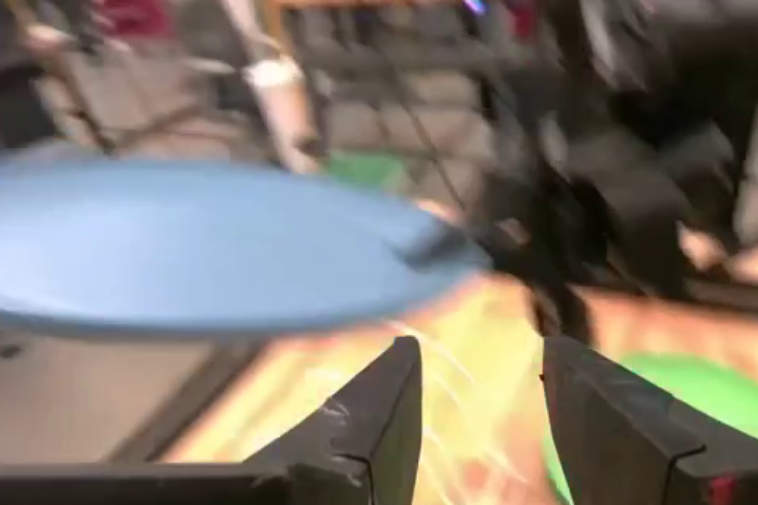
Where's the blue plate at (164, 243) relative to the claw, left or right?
left
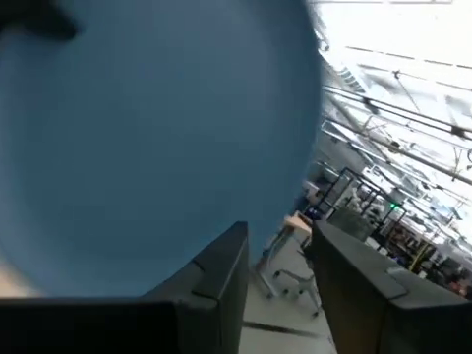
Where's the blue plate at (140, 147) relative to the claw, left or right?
left
